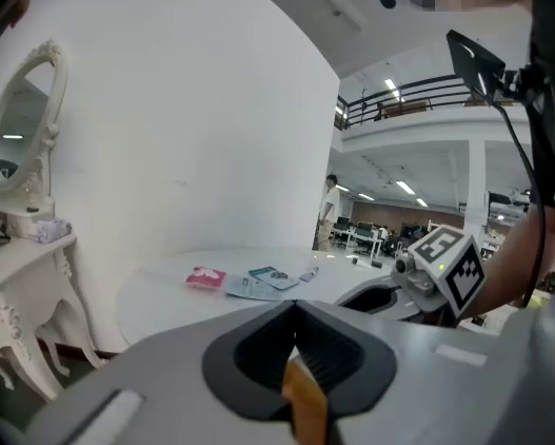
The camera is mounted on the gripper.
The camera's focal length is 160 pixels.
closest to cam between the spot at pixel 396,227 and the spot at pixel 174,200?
the spot at pixel 174,200
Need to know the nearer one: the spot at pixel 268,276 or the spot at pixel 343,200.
the spot at pixel 268,276
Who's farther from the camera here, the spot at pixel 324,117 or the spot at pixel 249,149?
the spot at pixel 324,117
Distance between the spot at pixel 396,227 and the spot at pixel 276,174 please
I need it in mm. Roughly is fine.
5630 millimeters
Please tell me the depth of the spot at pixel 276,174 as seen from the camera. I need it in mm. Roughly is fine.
823 millimeters
